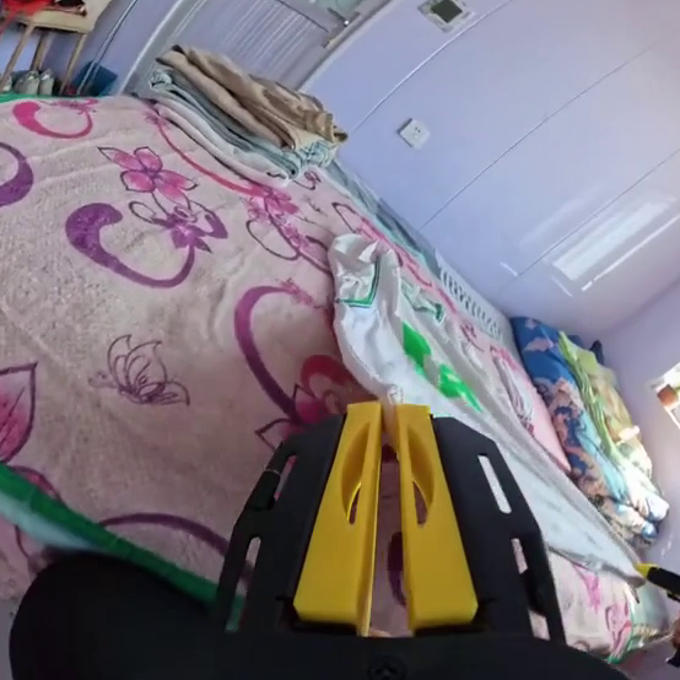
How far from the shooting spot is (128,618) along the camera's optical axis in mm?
190

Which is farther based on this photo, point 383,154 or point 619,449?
point 383,154

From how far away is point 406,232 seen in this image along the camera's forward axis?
1.872 meters

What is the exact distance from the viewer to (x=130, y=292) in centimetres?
35.5

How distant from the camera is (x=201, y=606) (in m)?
0.234

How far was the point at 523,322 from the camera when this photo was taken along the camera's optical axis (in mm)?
2311

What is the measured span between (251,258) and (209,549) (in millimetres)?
463

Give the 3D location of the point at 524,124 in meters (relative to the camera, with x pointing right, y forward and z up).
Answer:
(1.100, 1.823, 1.451)

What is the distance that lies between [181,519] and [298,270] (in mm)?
528

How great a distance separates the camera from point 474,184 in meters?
2.085

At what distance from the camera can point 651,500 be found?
3.799 feet

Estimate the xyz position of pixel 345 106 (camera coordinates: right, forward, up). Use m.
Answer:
(-0.018, 1.980, 1.495)

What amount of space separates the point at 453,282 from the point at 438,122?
1057 millimetres

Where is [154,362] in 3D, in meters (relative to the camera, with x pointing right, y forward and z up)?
(-0.188, 0.327, -0.016)

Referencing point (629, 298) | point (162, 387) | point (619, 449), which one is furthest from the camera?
point (629, 298)

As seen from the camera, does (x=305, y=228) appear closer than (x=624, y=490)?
Yes

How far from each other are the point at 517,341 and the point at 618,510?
1.301 m

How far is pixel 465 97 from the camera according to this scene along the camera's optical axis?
1824 mm

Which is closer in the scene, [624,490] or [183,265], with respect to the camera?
[183,265]

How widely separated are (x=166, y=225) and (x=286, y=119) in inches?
20.25

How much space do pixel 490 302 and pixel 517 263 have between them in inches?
14.25

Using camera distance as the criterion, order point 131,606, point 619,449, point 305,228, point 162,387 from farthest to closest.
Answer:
point 619,449 > point 305,228 > point 162,387 > point 131,606

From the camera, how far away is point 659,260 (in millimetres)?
2006
